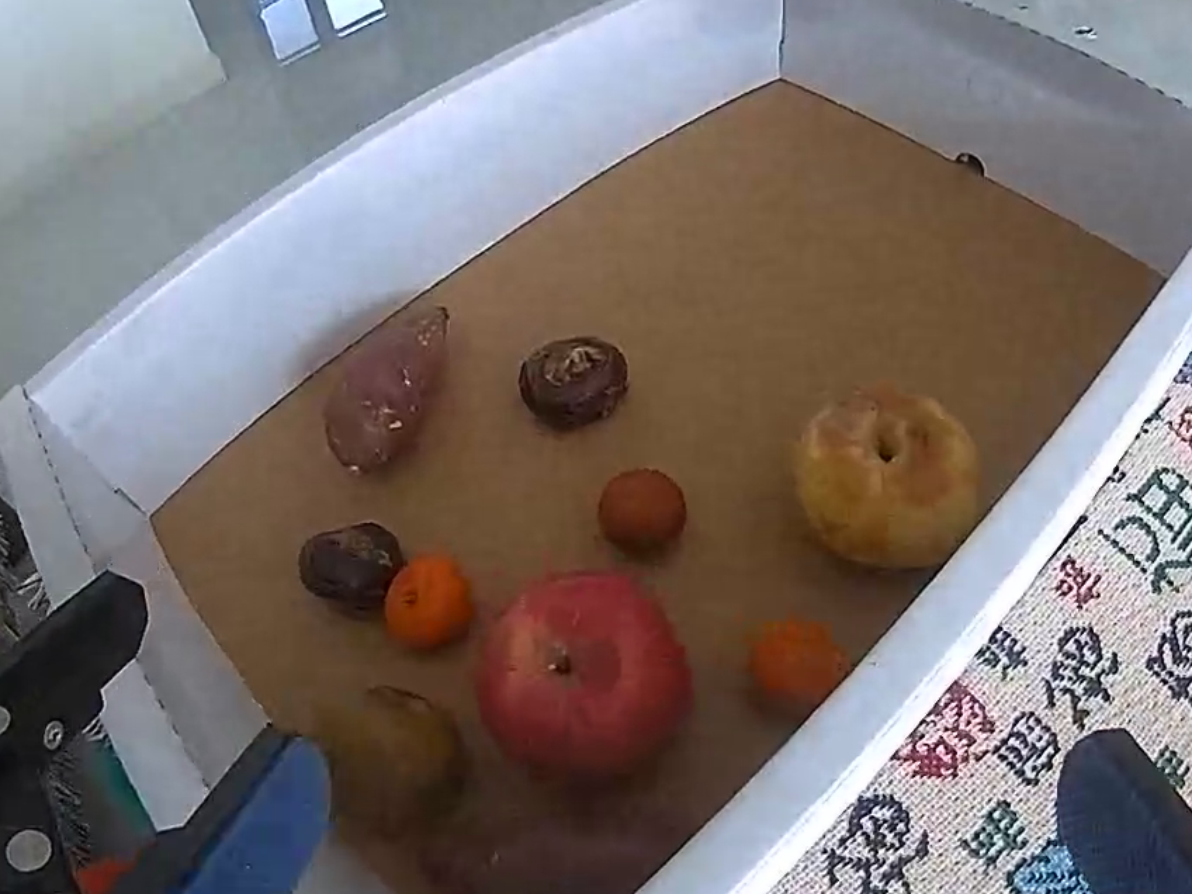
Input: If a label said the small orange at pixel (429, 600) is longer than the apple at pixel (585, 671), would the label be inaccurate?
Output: yes
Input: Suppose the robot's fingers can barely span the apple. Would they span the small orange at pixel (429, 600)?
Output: yes
